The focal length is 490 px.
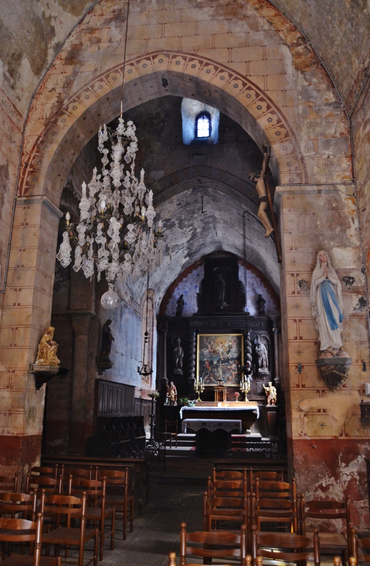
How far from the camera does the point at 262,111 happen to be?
8.76 meters

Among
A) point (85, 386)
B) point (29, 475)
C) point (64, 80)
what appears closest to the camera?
point (29, 475)

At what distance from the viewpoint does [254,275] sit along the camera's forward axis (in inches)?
850

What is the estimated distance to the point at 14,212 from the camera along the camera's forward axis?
8.87 metres

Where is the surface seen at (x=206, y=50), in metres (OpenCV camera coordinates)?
(0.41, -4.40, 9.20)

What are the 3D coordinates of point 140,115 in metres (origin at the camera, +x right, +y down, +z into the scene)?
(-1.26, -4.70, 13.62)

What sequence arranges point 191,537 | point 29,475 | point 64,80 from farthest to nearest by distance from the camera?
point 64,80 → point 29,475 → point 191,537

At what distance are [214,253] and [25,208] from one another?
13962mm

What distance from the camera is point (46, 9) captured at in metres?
9.05

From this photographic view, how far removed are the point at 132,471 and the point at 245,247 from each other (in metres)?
13.1

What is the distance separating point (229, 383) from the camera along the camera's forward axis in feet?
67.1

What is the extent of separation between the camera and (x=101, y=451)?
40.6ft

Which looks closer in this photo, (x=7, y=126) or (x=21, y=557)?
(x=21, y=557)

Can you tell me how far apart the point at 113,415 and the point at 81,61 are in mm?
9724

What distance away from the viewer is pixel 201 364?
68.5 ft

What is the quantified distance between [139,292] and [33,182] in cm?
919

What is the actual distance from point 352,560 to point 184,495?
7.53m

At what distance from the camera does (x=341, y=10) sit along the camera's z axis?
7727mm

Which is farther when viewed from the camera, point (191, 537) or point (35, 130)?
point (35, 130)

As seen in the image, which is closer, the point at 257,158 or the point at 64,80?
the point at 64,80

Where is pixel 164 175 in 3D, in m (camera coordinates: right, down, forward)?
(-0.59, -3.17, 14.24)

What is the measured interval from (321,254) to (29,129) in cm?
594

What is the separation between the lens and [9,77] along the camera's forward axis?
8.72 m
